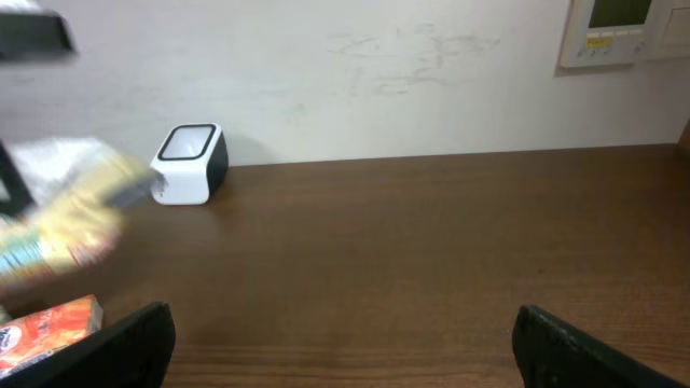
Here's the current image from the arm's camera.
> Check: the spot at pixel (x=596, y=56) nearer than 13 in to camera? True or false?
False.
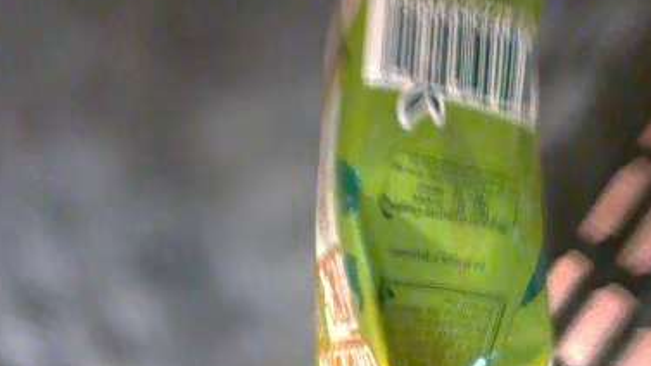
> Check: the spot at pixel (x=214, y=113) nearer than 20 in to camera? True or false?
True.
